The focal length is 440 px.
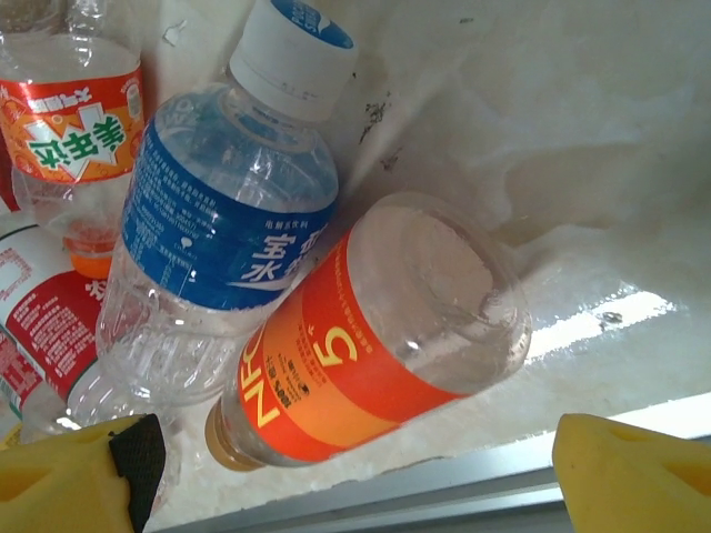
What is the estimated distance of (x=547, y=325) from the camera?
0.470ft

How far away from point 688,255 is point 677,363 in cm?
3.3

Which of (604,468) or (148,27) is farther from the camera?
(148,27)

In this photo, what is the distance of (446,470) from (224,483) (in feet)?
0.58

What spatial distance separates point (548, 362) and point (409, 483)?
0.10 meters

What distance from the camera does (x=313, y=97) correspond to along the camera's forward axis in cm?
11.5

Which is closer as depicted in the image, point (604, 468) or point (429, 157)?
point (604, 468)

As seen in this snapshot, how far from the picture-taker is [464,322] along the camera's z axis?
0.10m

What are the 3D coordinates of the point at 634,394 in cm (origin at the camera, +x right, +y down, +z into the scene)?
(8.8, 3.9, 13.7)

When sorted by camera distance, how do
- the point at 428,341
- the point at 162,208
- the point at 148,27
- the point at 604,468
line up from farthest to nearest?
the point at 148,27
the point at 162,208
the point at 428,341
the point at 604,468

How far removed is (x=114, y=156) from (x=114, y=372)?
0.298 feet

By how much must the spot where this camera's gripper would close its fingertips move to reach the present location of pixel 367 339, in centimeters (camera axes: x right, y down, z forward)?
(0.2, -2.0, 0.8)

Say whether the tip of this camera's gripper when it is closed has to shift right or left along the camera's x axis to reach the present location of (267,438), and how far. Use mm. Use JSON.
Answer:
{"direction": "left", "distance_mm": 31}

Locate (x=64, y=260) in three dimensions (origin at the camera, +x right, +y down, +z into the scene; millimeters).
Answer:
(-157, -6, 234)

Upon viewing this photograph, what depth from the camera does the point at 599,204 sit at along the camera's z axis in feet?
0.40

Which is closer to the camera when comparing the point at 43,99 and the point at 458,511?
the point at 43,99

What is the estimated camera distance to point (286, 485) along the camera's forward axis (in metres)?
0.26

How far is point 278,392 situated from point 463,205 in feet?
0.27

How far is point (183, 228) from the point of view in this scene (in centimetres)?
12.4

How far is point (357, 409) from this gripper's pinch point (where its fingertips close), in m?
0.02

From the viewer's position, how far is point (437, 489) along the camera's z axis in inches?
7.68

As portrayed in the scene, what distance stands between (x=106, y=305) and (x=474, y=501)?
17.3cm

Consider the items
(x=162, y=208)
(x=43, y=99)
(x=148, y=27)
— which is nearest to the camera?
(x=162, y=208)

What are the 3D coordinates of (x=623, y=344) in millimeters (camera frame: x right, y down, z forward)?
(82, 23, 133)

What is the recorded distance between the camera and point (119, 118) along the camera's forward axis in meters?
0.18

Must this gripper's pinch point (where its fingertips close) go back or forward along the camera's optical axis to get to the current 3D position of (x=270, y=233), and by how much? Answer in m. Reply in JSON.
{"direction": "forward", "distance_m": 0.034}

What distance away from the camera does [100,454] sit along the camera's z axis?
73mm
